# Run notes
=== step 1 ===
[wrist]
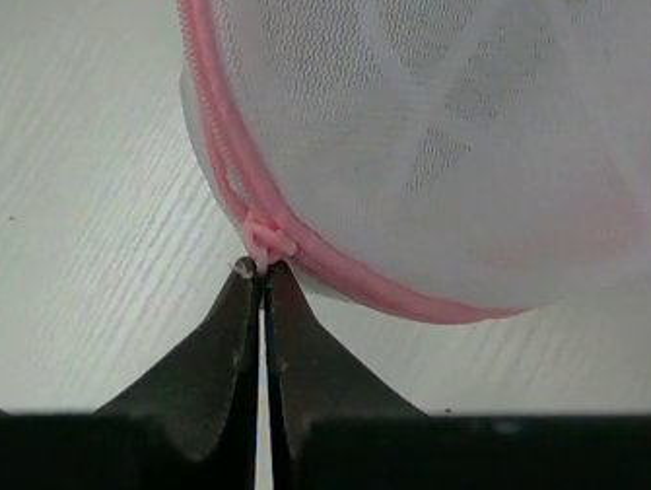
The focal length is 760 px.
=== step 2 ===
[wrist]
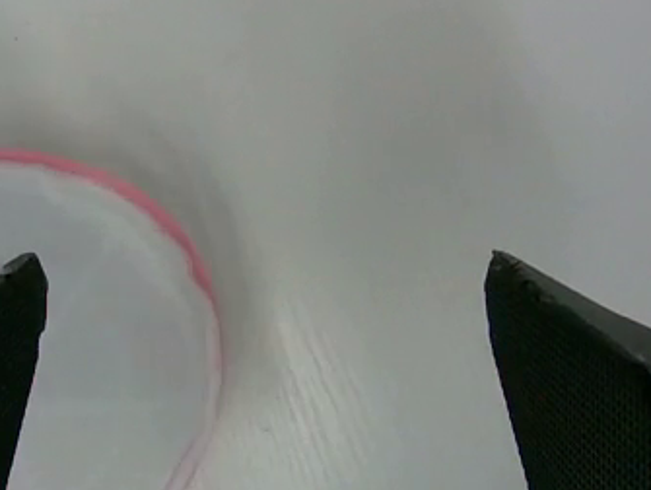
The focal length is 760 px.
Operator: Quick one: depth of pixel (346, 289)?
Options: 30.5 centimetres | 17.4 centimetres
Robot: 30.5 centimetres
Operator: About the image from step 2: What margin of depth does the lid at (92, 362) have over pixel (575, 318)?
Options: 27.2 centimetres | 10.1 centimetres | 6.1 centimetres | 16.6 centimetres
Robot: 16.6 centimetres
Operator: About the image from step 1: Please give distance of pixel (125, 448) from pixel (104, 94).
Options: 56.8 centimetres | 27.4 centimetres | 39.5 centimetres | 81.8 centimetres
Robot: 27.4 centimetres
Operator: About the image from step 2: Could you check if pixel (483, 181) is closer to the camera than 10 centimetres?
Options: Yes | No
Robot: No
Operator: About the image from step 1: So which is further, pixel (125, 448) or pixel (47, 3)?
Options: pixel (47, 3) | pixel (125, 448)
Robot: pixel (47, 3)
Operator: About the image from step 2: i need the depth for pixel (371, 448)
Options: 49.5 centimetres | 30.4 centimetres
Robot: 30.4 centimetres
